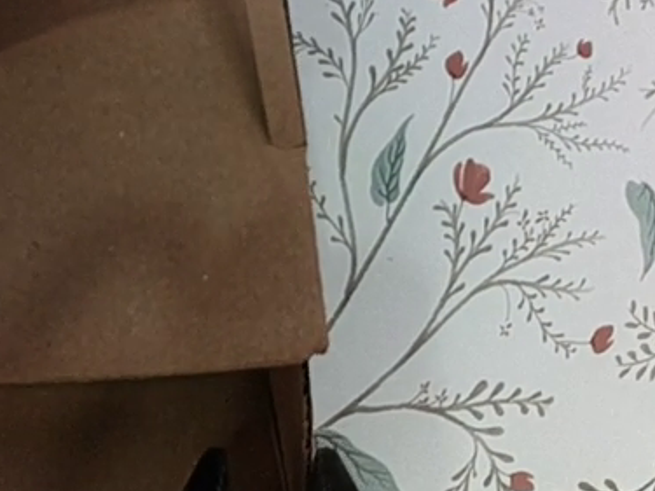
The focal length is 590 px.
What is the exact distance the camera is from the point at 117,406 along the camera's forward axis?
0.112m

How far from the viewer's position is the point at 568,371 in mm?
148

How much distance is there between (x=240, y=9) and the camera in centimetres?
8.6

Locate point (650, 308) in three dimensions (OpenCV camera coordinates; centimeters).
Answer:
(9.4, 2.0, 15.7)

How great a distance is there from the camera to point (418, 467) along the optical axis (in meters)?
0.136

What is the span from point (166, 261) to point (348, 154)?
0.072 m

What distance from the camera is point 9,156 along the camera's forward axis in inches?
2.96

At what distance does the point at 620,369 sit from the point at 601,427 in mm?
17

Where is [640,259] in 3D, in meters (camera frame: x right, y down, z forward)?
(0.091, 0.006, 0.158)

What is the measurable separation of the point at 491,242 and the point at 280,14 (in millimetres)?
85

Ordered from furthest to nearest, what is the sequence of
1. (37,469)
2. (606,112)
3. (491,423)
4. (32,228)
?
(606,112)
(491,423)
(37,469)
(32,228)

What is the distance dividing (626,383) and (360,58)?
0.116m

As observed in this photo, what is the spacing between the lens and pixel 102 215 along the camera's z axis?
78 millimetres

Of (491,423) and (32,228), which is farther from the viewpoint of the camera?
(491,423)

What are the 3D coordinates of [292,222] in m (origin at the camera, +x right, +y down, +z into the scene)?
(-0.005, -0.003, 0.086)

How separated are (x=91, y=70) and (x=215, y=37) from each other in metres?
0.019

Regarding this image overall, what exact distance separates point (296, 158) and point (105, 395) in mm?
63

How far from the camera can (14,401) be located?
0.105 meters

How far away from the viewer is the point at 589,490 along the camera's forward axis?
5.72 inches

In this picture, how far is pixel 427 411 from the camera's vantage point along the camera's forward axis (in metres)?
0.138

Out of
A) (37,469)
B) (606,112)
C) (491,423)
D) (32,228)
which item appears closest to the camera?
(32,228)

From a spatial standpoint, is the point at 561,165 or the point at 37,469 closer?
the point at 37,469

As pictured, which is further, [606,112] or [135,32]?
[606,112]
